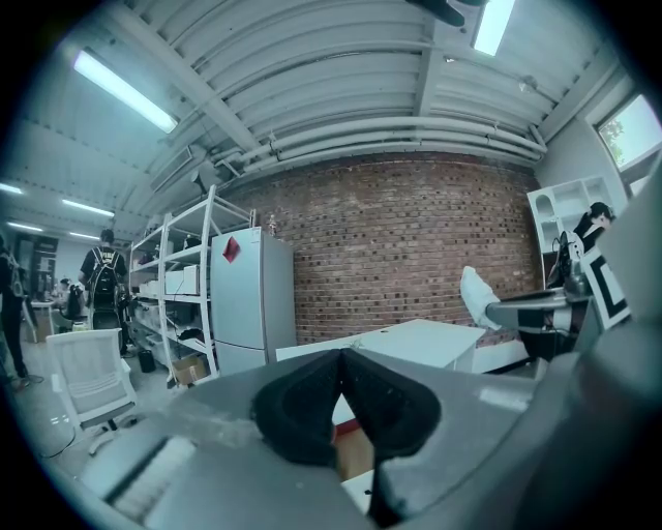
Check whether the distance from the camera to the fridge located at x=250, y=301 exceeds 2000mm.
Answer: no
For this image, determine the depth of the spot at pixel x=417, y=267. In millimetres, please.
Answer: about 1359mm
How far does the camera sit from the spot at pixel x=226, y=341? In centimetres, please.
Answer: about 104.4cm
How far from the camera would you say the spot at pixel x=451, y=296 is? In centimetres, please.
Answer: about 127.3cm
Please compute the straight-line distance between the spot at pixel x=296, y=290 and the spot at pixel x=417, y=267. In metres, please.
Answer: about 1.206m
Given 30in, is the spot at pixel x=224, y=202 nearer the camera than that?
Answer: no
